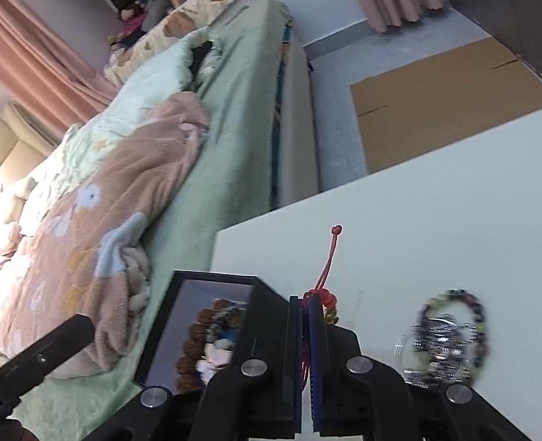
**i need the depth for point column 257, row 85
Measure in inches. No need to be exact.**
It's 29 inches away.

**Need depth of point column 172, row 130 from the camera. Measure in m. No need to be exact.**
Roughly 0.61 meters from the viewpoint.

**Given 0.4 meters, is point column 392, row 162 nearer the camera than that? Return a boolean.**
false

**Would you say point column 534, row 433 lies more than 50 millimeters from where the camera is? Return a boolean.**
true

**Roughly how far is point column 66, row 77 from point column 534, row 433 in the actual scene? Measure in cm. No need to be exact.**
232 centimeters

